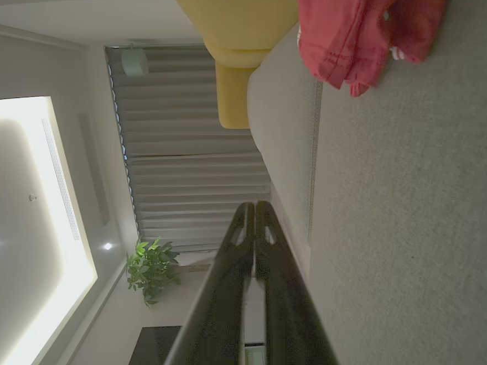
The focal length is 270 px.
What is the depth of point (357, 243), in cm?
25.0
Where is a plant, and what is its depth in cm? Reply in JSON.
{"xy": [152, 264], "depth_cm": 343.4}
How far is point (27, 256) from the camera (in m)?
2.189
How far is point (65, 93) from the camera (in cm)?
286.3
